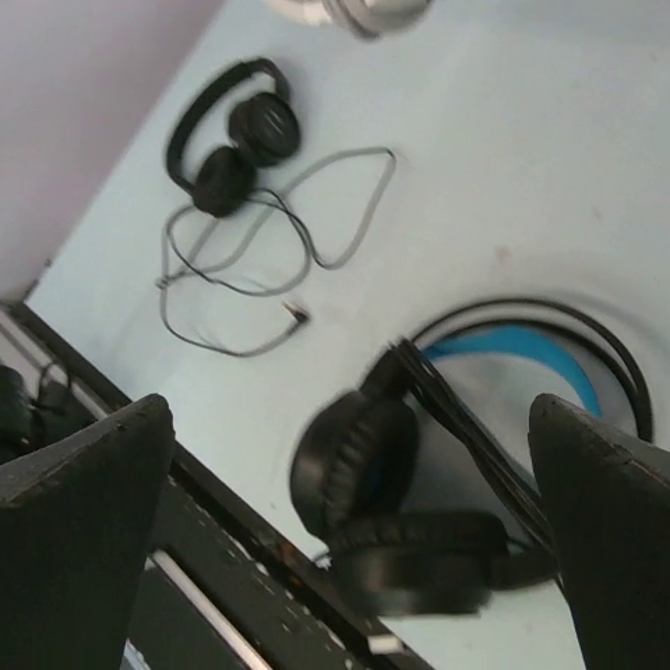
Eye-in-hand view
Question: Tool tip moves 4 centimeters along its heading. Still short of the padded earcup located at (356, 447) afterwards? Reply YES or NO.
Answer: YES.

